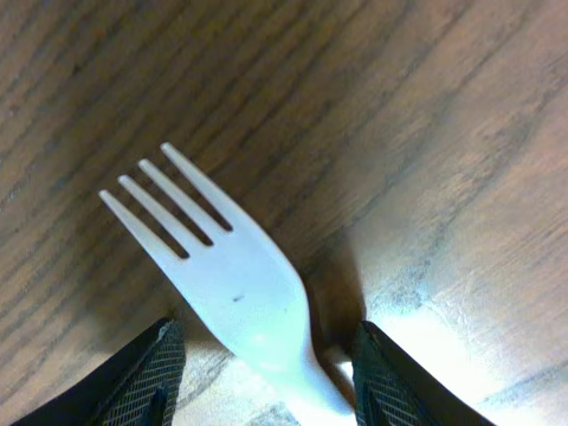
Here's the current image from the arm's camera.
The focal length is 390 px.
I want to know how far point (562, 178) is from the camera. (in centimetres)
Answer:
8.8 cm.
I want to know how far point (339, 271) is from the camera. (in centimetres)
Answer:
9.2 cm.
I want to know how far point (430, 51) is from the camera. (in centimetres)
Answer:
8.0 cm.
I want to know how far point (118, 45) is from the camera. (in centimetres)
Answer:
7.8 cm.
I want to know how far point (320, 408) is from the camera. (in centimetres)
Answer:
10.2 cm.
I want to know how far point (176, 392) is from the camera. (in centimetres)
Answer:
9.8 cm.
